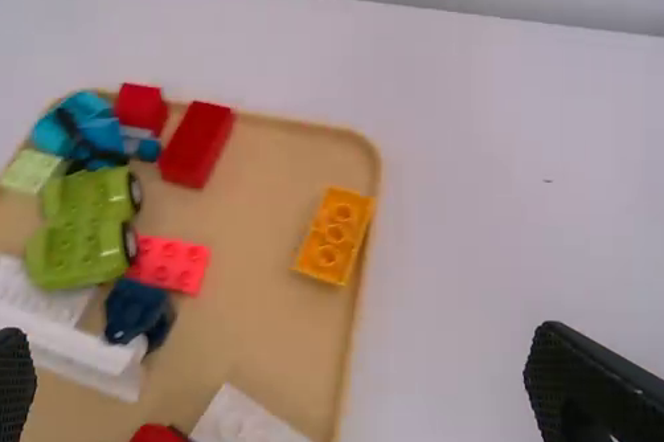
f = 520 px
Suppose a toy car drives from the coral-red studded plate located at (171, 262) straight to the photo's right side. Does it have to cross the middle of the photo?
Yes

Viewing this photo the right way up, on which side of the orange studded brick located at (333, 236) does the long red brick located at (197, 143) appear: right or left?
Left

If you cropped rows off the top of the photo one at a time, which of the white studded brick located at (257, 437) or the orange studded brick located at (333, 236) would disappear first?
The orange studded brick

With x increasing toward the image's left edge, which of the orange studded brick located at (333, 236) or the long red brick located at (197, 143) has the smaller x?
The orange studded brick

